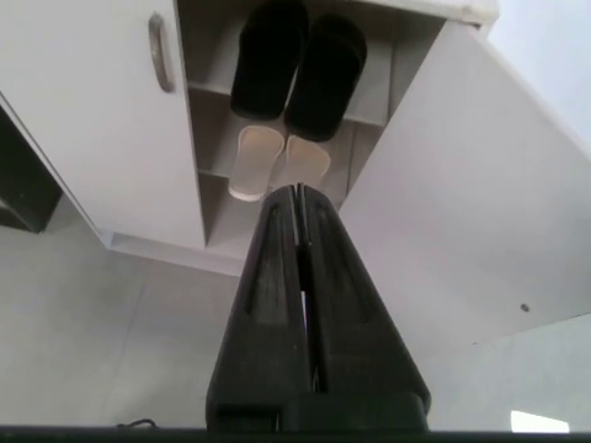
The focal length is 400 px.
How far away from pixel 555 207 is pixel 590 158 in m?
0.053

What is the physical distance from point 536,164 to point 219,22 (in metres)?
0.460

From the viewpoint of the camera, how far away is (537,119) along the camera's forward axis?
1.049 ft

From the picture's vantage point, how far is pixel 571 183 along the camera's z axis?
0.312 m

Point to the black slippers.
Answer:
(298, 55)

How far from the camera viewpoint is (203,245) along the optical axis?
33.28 inches

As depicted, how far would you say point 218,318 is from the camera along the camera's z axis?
0.909 m

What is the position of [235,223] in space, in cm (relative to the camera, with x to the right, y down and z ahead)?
(-13.0, 0.4, 86.5)

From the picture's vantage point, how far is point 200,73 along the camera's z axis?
0.559 metres

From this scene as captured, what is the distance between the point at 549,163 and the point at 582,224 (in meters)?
0.052

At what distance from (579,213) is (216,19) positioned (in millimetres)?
517

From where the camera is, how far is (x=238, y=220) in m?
0.866

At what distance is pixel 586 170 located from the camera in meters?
0.299

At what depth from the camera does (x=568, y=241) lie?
1.100ft

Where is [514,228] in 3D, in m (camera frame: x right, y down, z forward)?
(0.201, 0.006, 0.385)
